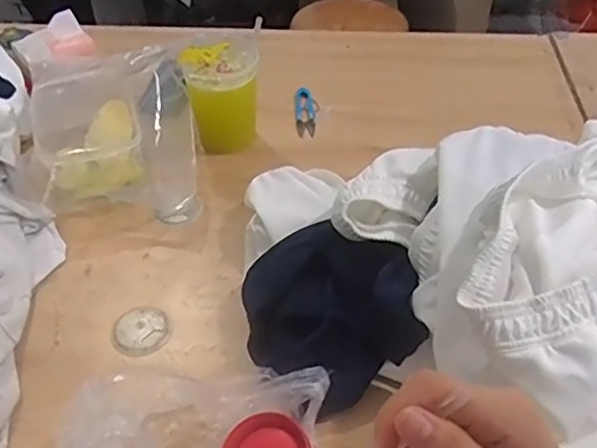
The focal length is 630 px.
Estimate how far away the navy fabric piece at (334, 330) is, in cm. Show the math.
Edge pixels: (257, 365), (397, 243)
Real span ≈ 19.9 cm
Apparent span = √((397 - 257)² + (365 - 243)²) = 186 px
Distance = focal length × real span / apparent span = 630 × 19.9 / 186 = 67.4 cm
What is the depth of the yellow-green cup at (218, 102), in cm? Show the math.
Edge pixels: (220, 35), (219, 154)
Real span ≈ 17.4 cm
Apparent span = √((220 - 219)² + (154 - 35)²) = 119 px
Distance = focal length × real span / apparent span = 630 × 17.4 / 119 = 92.1 cm
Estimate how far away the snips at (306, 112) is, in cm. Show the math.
Edge pixels: (306, 88), (310, 137)
Real span ≈ 7.9 cm
Apparent span = √((310 - 306)² + (137 - 88)²) = 49 px
Distance = focal length × real span / apparent span = 630 × 7.9 / 49 = 101.6 cm
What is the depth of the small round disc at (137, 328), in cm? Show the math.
Edge pixels: (112, 331), (170, 331)
Real span ≈ 6.7 cm
Apparent span = 170 - 112 = 58 px
Distance = focal length × real span / apparent span = 630 × 6.7 / 58 = 72.8 cm
